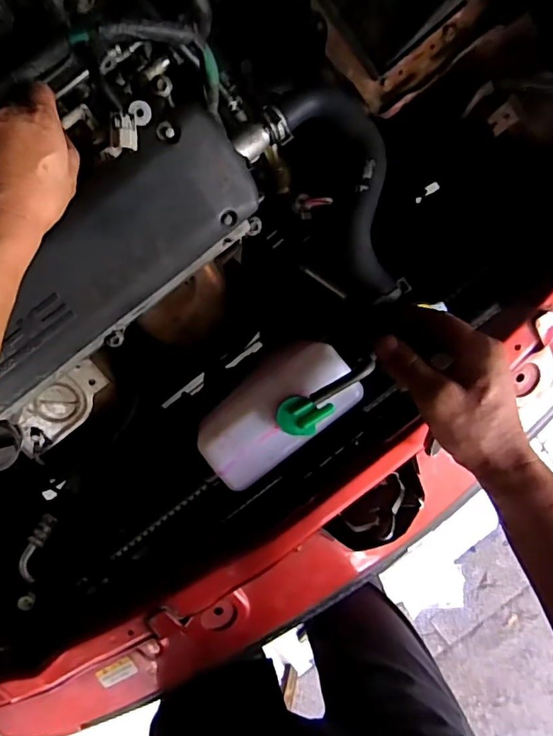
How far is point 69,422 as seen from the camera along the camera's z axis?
594 millimetres

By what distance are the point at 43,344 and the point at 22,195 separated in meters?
0.148

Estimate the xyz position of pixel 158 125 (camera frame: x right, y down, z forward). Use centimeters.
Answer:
(-10.5, -21.1, 42.4)

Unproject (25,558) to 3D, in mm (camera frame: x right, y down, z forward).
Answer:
(-294, 217, 563)

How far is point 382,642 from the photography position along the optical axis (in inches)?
26.39

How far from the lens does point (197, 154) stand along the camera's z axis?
0.438 m

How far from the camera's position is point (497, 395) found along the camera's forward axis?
367mm

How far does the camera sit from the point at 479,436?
367 mm

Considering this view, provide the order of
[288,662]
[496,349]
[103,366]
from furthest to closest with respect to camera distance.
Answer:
[288,662] > [103,366] > [496,349]

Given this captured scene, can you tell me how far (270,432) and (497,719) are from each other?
1.668 meters

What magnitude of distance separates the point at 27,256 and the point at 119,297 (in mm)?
119

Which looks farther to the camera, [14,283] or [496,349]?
[496,349]

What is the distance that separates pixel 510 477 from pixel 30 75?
47.9 centimetres

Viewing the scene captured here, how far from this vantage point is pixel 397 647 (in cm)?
67.2

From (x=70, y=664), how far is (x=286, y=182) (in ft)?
2.047

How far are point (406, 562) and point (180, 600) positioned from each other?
3.738 ft

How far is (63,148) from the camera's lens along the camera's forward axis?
38.0 centimetres

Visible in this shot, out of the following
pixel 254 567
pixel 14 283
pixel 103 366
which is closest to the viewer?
pixel 14 283

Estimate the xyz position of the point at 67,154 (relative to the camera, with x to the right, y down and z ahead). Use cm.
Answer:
(-17.1, -17.3, 38.8)

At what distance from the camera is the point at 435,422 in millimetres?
380

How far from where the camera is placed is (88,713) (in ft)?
1.791

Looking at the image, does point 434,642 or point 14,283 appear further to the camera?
point 434,642

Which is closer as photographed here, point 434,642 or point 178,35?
point 178,35
